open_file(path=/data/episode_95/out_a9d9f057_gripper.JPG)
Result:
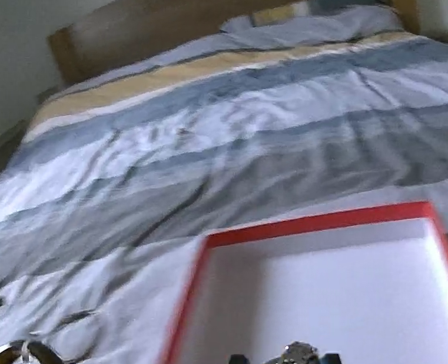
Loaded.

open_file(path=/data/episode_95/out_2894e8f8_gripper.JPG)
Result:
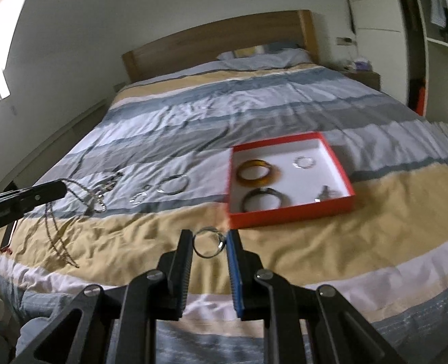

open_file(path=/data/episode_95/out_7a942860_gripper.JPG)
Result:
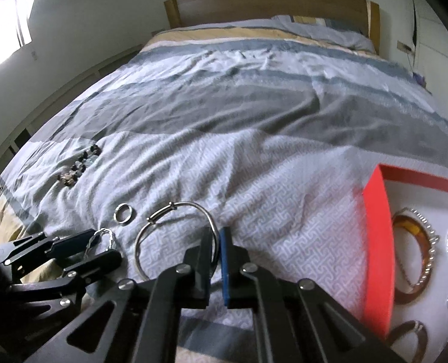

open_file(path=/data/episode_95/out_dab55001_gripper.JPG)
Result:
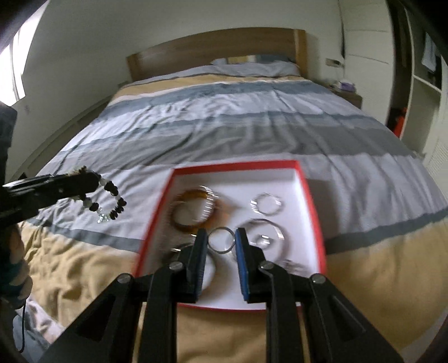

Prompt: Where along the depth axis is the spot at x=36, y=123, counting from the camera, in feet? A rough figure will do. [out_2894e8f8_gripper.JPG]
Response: 4 ft

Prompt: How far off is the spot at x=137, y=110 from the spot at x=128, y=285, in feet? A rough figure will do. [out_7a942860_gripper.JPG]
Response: 1 ft

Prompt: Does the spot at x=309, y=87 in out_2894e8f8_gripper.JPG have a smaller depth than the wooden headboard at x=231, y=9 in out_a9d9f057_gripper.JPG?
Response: yes

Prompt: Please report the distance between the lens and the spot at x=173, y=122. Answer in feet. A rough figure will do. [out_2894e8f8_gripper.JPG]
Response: 3 ft

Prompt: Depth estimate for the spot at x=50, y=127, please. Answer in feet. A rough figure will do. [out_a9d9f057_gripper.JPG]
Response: 5 ft

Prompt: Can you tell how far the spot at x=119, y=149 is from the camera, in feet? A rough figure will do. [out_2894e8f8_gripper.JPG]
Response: 2 ft

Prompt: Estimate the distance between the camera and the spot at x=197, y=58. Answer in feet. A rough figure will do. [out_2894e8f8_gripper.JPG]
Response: 5 ft

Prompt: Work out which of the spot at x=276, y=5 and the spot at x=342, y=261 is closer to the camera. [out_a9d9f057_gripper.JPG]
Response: the spot at x=342, y=261

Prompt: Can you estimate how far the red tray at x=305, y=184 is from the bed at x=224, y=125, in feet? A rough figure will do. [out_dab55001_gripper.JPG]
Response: 1 ft

